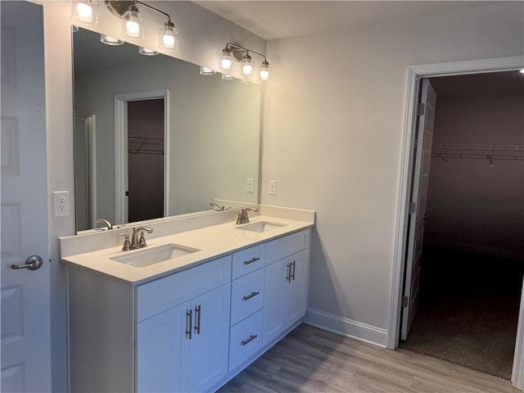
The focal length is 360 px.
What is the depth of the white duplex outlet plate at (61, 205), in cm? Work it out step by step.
Edges: (60, 191), (61, 216)
True size ≈ 12.7 cm
Size in the image = √((61 − 60)² + (216 − 191)²) = 25 px
Distance from the camera = focal length × true size / size in the image = 360 × 12.7 / 25 = 182.9 cm
